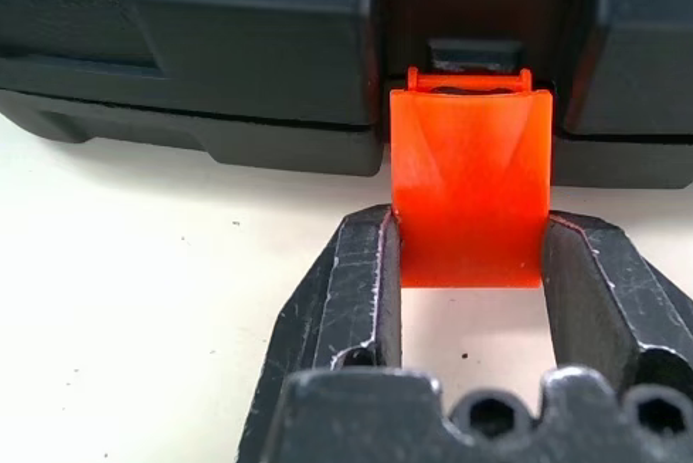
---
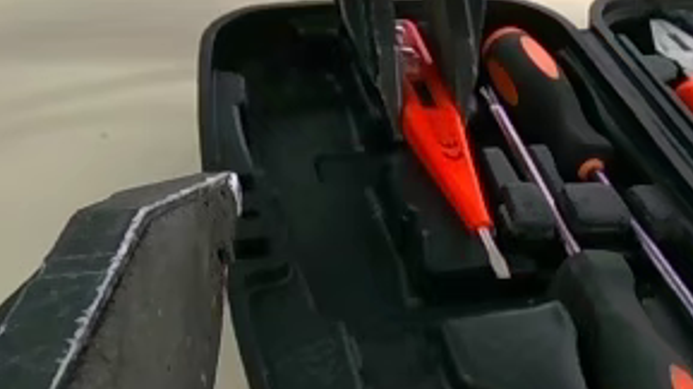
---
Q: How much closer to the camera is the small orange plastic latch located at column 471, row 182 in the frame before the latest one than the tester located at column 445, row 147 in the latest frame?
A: 7.7 in
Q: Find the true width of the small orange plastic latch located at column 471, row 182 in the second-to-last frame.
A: 1.1 in
